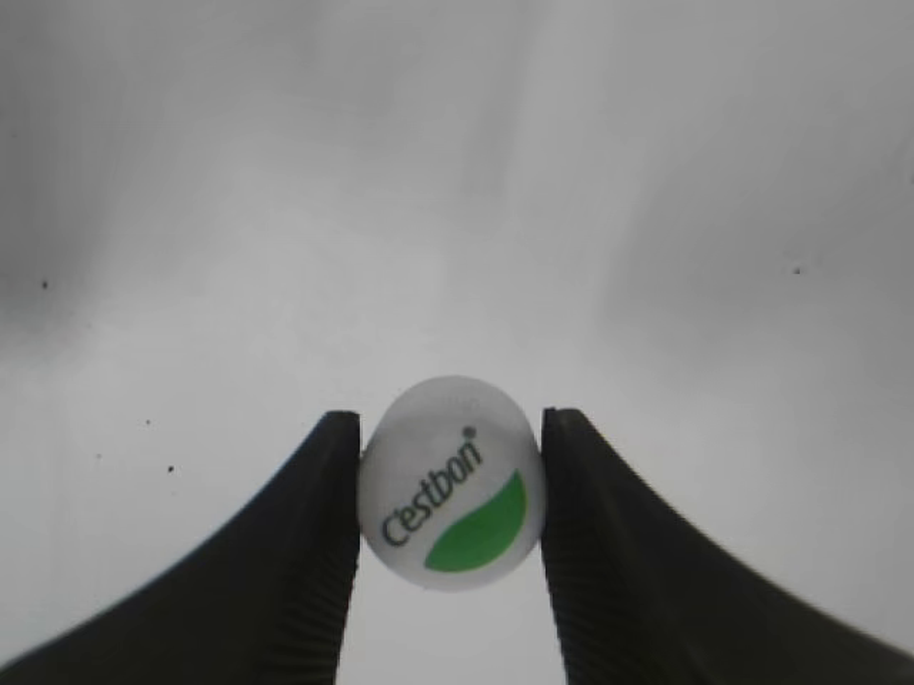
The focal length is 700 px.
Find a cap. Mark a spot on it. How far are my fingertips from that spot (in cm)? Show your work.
Where the fingertips would meet: at (453, 463), depth ≈ 12.1 cm
Cap: at (450, 483), depth ≈ 10.8 cm
Forward = object depth − fingertip depth = 10.8 − 12.1 = -1.3 cm
Right of the fingertips ≈ 0.0 cm
Down from the fingertips ≈ 0.0 cm
Straight-line distance = √(forward² + right² + down²) = √((-1.3)² + 0.0² + 0.0²) = 1.3 cm
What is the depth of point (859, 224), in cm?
14.5
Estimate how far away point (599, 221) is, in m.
0.154
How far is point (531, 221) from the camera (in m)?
0.156
